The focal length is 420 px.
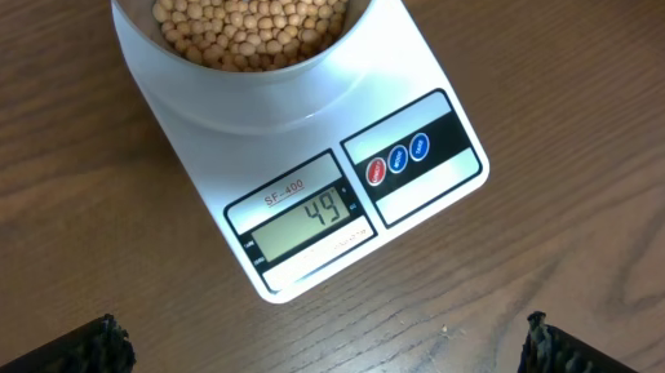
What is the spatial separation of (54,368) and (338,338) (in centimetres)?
18.6

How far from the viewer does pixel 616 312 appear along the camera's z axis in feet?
0.849

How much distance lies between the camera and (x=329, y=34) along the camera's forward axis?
0.212 metres

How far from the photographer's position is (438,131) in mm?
241

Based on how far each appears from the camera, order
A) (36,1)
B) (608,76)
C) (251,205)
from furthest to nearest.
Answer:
(608,76) > (36,1) > (251,205)

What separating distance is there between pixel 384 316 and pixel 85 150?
19.8 centimetres

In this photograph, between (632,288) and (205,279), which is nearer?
(205,279)

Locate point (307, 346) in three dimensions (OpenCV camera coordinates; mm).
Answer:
(-14, 93, 239)

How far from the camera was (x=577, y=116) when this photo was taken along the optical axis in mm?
270

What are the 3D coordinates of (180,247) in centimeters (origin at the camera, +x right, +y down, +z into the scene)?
(-8.7, 3.5, 23.8)

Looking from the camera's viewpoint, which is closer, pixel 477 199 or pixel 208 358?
pixel 208 358

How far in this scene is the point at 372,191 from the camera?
0.235 meters

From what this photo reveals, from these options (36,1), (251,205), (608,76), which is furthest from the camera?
(608,76)

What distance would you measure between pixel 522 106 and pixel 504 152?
0.108 ft

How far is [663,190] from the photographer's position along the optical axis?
0.271 meters

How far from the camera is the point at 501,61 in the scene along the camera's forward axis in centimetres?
26.9

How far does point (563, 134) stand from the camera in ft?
0.880

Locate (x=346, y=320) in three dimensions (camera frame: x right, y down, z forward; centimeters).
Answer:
(0.8, 7.9, 24.3)

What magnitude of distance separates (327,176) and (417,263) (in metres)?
0.077

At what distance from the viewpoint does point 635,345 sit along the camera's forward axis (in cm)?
25.7

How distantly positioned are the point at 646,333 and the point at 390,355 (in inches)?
6.45

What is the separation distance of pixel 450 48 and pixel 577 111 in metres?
0.092

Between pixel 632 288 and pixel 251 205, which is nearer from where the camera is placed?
pixel 251 205
